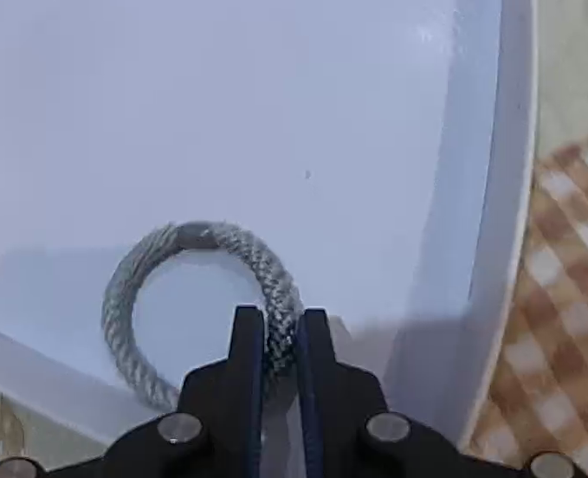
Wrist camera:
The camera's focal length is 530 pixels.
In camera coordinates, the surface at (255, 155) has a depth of 15.3 centimetres.
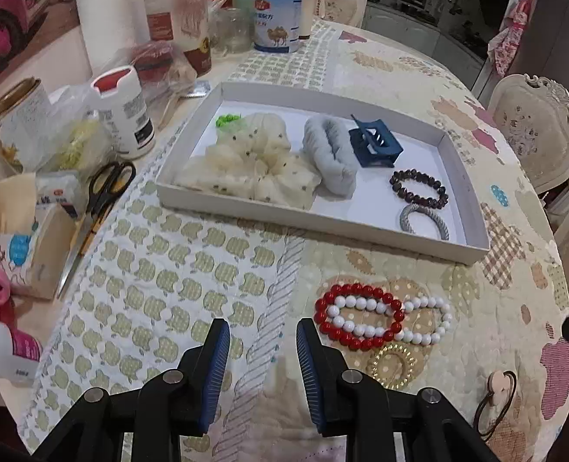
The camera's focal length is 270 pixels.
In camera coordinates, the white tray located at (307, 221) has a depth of 22.2 centimetres.
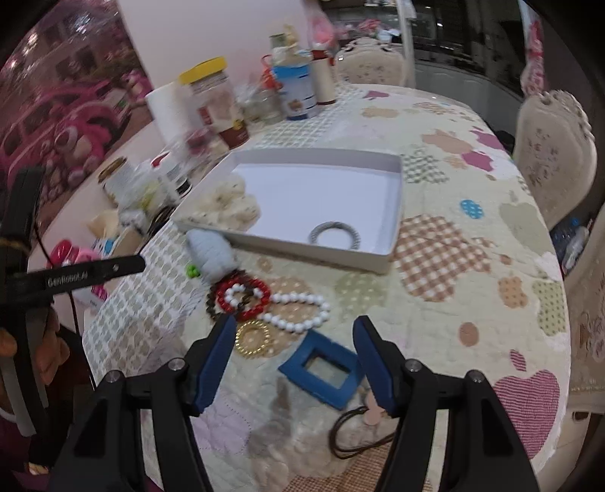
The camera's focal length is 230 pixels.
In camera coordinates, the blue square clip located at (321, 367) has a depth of 19.6 centimetres.
